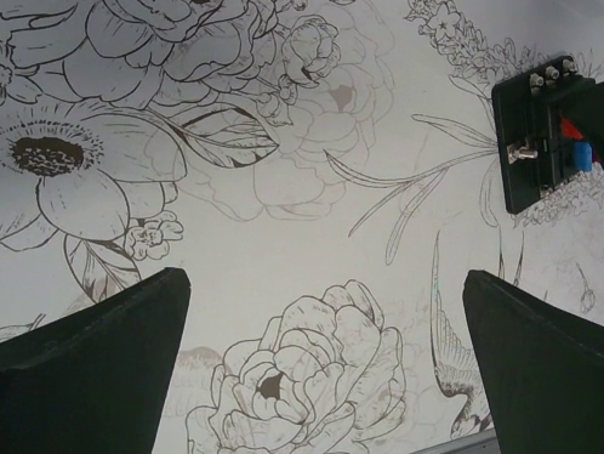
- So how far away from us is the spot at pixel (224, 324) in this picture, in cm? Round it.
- 23 centimetres.
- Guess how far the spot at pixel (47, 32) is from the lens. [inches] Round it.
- 7 inches.
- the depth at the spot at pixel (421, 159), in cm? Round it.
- 26 centimetres.
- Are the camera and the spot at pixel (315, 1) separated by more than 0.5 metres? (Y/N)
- N.
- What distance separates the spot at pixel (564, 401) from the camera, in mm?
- 83 millimetres.
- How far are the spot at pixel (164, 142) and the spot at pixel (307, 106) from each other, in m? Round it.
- 0.07 metres.
